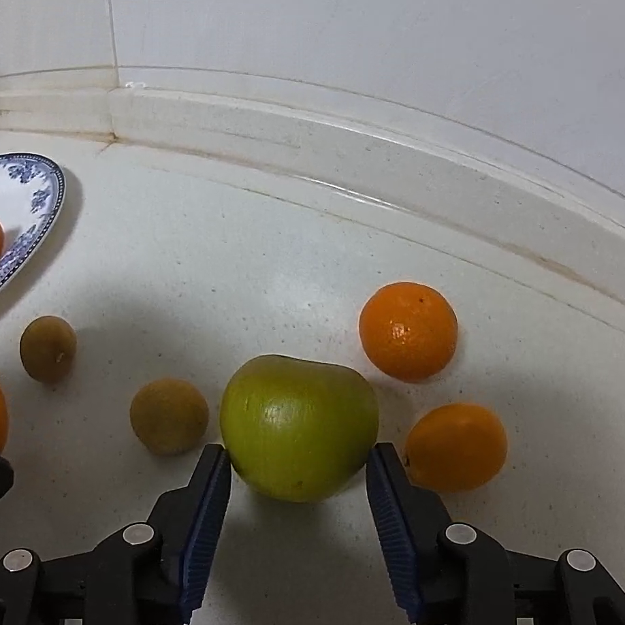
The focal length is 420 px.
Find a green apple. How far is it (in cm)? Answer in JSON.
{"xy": [297, 421], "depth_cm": 11.0}
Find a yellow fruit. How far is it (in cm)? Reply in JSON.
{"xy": [169, 412], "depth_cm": 13.4}
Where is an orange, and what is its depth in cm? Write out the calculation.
Position in the image: (407, 323)
Edges: (373, 295), (444, 366)
Size in the image = √((444 - 373)² + (366 - 295)²) = 100 px
Physical size ≈ 3.9 cm
Distance from the camera = focal length · physical size / size in the image = 420 · 3.9 / 100 = 16.4 cm
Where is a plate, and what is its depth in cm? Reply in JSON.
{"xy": [21, 188], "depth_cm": 23.9}
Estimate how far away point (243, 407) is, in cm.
11.7
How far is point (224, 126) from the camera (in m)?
0.255
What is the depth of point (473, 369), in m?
0.179
